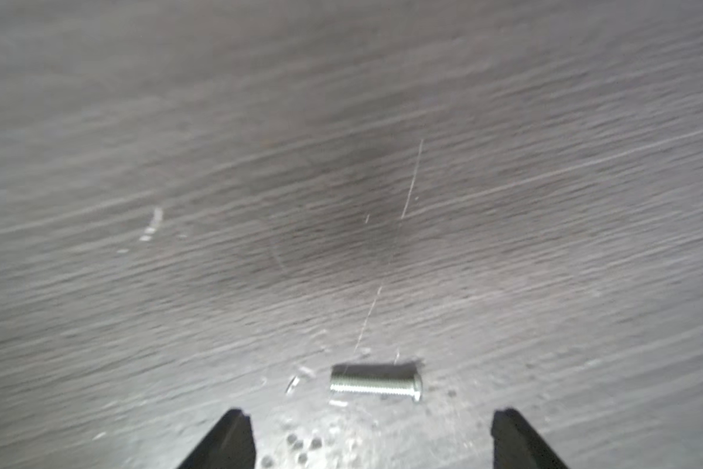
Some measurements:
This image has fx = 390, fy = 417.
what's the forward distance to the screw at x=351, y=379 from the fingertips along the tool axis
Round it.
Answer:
4 centimeters
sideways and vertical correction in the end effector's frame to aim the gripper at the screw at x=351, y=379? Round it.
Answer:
left by 1 centimeter / down by 3 centimeters
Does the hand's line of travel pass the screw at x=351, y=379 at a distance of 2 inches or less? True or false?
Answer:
true
